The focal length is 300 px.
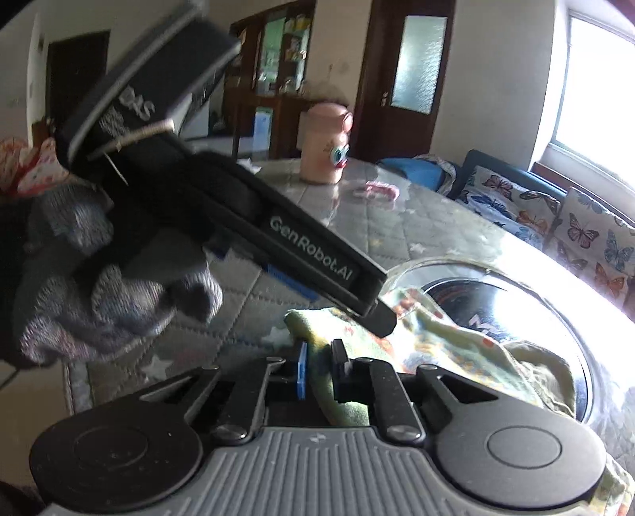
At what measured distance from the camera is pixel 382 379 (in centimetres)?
8.1

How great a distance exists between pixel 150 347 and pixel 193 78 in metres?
0.188

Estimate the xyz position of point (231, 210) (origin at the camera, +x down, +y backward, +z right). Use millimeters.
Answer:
(-21, -95, -29)

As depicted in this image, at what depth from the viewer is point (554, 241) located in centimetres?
126.7

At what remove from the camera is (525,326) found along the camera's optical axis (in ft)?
0.902

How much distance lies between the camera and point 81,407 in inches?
5.47

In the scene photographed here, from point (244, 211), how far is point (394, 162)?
5.029ft

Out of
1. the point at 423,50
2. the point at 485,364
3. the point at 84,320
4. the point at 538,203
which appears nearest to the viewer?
the point at 84,320

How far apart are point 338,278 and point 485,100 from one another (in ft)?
7.239

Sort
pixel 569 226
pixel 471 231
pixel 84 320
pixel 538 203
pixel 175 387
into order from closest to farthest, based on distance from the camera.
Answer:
pixel 175 387 < pixel 84 320 < pixel 471 231 < pixel 569 226 < pixel 538 203

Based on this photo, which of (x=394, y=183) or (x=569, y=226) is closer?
(x=394, y=183)

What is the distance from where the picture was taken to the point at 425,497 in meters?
0.036

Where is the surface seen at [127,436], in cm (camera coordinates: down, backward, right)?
(3.5, -4.6, -4.1)

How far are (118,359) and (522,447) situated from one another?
23.9cm

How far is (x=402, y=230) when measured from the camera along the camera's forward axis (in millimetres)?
429

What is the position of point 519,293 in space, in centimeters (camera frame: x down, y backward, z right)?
(2.6, -33.1, 27.3)

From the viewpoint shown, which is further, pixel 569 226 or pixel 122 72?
pixel 569 226

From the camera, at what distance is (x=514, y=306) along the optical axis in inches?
12.06

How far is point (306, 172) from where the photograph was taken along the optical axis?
21.56 inches

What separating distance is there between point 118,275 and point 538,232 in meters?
1.839

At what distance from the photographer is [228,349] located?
209mm

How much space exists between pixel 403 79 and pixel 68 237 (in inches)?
117.62

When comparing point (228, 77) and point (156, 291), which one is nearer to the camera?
point (156, 291)
